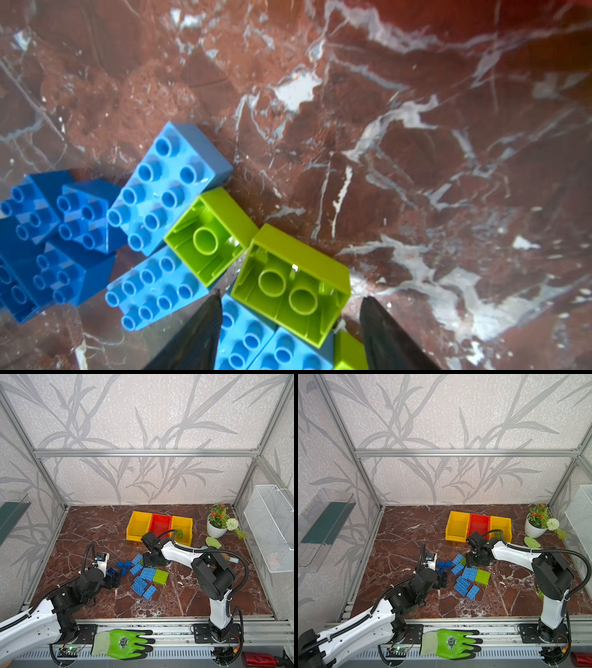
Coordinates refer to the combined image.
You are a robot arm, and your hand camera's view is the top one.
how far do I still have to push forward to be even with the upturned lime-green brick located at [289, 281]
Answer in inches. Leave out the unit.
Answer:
0.4
